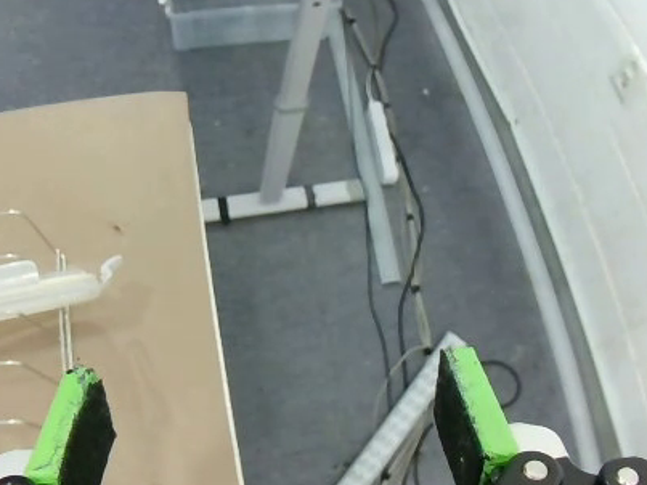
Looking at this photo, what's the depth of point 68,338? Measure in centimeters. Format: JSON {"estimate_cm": 42.9}
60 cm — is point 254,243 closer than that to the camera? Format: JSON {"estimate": false}
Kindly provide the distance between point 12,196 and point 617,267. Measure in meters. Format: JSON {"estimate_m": 1.297}
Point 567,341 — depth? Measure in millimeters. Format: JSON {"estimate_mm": 1483}
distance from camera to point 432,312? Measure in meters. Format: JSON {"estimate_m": 1.473}
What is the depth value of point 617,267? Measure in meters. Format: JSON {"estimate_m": 1.301}
